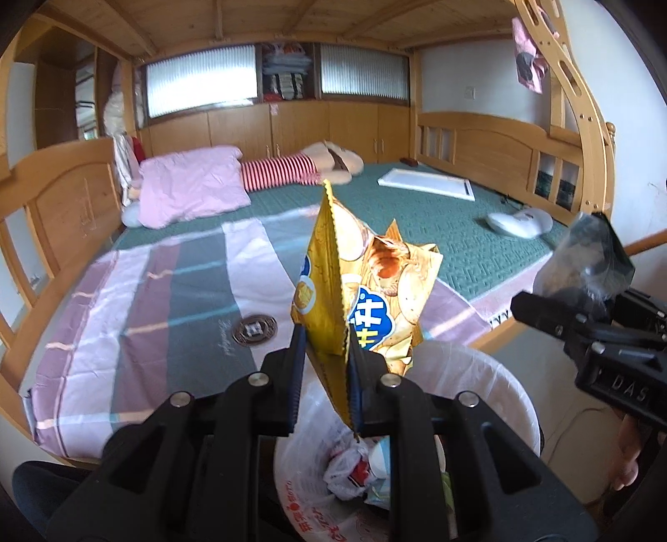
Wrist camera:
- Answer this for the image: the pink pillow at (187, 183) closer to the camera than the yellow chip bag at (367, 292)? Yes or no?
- no
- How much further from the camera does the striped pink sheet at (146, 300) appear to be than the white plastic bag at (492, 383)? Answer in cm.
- The striped pink sheet at (146, 300) sits 25.8 centimeters further back.
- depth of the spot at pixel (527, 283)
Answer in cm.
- Around 51.1 centimeters.
